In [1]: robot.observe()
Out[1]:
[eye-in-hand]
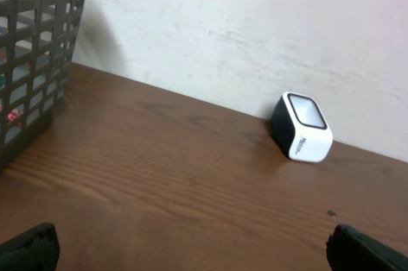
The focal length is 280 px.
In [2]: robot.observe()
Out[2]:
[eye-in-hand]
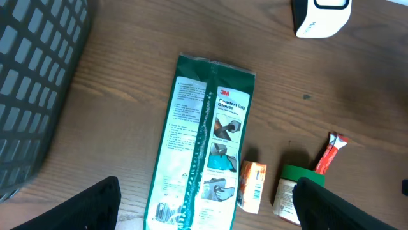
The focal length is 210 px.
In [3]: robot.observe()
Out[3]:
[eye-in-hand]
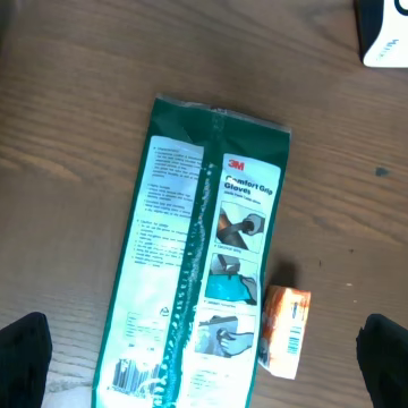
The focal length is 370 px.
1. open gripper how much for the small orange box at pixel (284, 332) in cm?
3.6 cm
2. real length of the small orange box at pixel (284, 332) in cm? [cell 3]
7.5 cm
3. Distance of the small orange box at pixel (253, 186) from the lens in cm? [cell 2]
31.8 cm
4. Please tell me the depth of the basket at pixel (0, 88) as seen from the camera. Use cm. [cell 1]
22.8 cm
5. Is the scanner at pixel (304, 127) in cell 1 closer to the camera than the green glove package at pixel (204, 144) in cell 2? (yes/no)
no
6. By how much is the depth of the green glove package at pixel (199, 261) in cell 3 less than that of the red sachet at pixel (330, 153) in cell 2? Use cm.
5.9 cm
